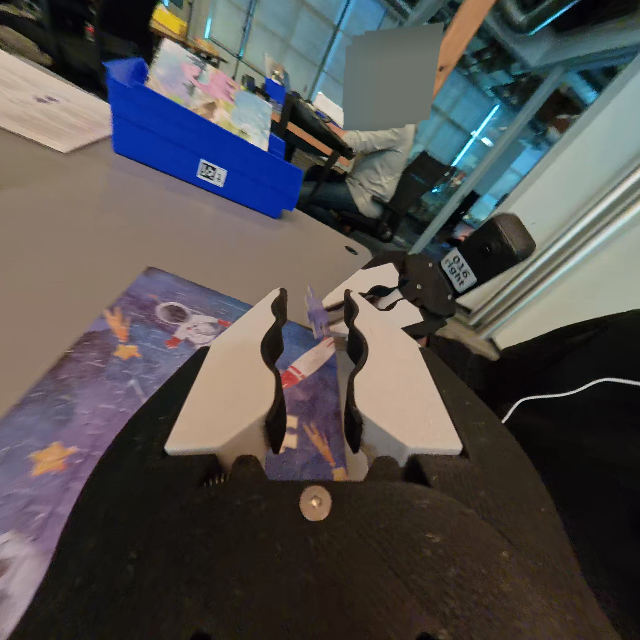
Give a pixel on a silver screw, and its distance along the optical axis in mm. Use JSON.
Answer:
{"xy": [315, 502], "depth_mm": 52}

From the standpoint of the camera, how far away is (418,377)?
0.083 metres

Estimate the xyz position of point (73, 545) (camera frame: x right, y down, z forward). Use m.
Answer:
(-0.044, 0.040, 0.048)

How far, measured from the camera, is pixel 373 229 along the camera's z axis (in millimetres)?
2030

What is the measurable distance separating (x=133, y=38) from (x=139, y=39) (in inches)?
2.38

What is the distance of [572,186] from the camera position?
247.1cm

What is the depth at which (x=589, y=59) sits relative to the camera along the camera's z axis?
99.58 inches

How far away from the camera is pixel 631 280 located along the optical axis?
211.1 cm

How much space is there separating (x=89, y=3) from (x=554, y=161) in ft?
12.081

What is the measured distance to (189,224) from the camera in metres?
0.361

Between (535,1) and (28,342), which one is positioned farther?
(535,1)

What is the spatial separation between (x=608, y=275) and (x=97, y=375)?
3.340m

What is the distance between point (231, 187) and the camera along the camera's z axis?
1.531 feet

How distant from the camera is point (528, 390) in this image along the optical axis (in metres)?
0.301

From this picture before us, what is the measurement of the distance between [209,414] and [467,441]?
0.214 feet

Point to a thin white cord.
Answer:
(554,396)

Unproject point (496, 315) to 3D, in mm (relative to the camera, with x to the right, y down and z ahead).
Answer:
(1950, -50, 2966)

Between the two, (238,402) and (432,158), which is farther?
(432,158)
